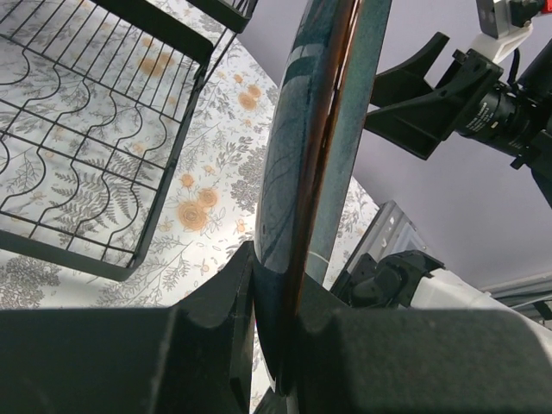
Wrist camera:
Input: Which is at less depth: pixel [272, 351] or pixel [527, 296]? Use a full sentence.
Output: Between pixel [272, 351] and pixel [527, 296], the one more in the foreground is pixel [272, 351].
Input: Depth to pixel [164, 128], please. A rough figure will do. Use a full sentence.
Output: The distance from the camera to pixel [164, 128] is 51 centimeters.
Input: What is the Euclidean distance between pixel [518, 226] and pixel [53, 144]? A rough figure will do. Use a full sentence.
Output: The distance from pixel [518, 226] to pixel [53, 144] is 80 centimeters.
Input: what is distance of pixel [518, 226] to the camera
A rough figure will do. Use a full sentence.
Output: The camera is separated from pixel [518, 226] by 65 centimeters.
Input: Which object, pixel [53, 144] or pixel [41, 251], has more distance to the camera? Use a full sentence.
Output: Looking at pixel [53, 144] and pixel [41, 251], the one further back is pixel [53, 144].
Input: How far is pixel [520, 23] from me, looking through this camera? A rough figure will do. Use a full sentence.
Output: The picture puts pixel [520, 23] at a depth of 30 centimeters.
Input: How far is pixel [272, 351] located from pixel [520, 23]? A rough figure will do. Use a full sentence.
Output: The real-world distance between pixel [272, 351] and pixel [520, 23] is approximately 38 centimeters.
